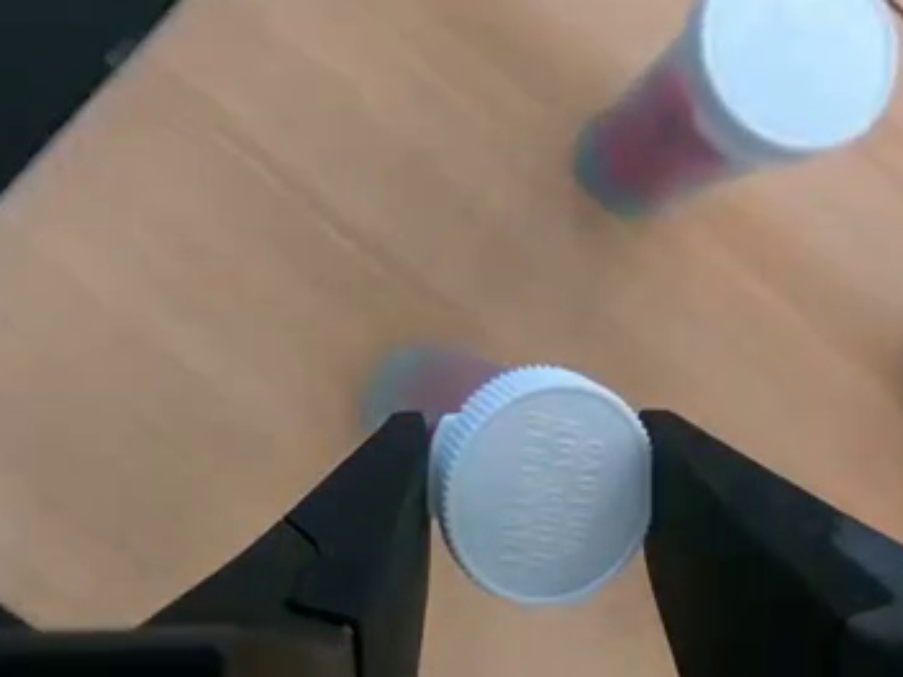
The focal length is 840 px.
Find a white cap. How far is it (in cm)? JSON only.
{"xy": [540, 470], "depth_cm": 9.0}
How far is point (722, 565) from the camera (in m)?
0.08
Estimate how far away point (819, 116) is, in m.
0.10
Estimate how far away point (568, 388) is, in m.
0.09
